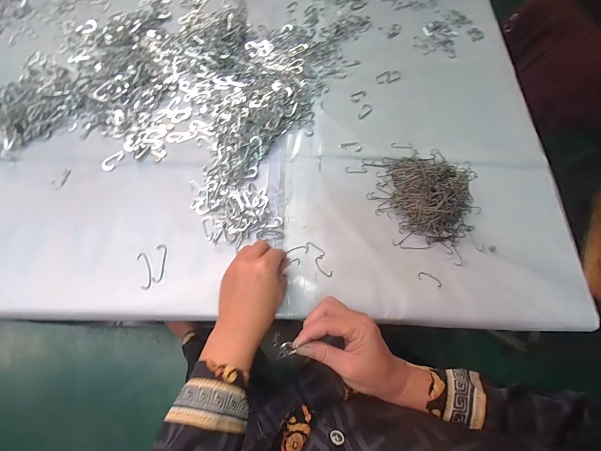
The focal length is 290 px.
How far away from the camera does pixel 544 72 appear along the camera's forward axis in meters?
0.63

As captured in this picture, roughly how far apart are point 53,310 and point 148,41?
51.2cm

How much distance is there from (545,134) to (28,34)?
117.6cm

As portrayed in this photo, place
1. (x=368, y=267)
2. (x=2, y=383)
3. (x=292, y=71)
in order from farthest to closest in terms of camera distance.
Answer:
(x=2, y=383), (x=292, y=71), (x=368, y=267)

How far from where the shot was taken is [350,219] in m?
0.45

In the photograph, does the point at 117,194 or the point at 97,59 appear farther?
the point at 97,59

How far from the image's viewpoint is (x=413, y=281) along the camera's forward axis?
420 mm

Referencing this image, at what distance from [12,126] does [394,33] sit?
0.72m

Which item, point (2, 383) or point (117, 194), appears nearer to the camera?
point (117, 194)

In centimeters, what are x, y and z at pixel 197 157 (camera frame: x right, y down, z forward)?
(-17.1, -11.3, 48.0)

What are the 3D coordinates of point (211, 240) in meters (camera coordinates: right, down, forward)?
(-0.130, 0.022, 0.426)

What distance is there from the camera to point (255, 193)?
0.46 metres

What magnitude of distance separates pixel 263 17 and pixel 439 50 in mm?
369

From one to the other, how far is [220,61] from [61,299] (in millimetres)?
464

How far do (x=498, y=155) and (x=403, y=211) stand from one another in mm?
247

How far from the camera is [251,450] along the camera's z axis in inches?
16.36

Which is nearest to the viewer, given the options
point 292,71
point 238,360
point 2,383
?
point 238,360

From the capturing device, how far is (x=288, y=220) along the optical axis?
1.453 feet

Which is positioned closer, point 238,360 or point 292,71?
point 238,360

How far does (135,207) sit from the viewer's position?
1.451ft

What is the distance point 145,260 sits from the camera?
41.2 centimetres

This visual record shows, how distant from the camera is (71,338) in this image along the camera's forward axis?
115.2 cm

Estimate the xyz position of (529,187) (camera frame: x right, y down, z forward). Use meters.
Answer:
(0.389, -0.065, 0.494)
